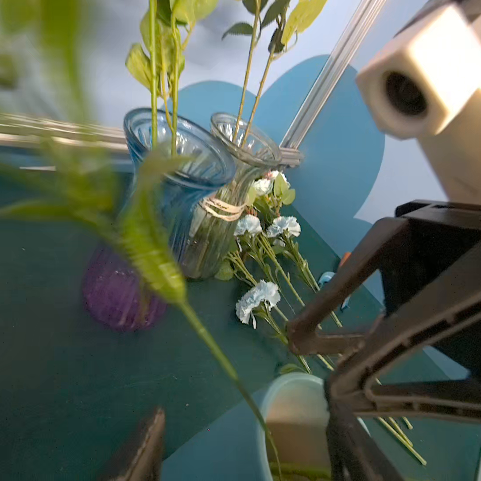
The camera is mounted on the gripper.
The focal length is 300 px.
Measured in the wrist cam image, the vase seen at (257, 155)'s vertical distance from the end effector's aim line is 0.007m up.
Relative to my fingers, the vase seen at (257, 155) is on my right.
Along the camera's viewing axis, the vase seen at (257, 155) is 0.351m out.
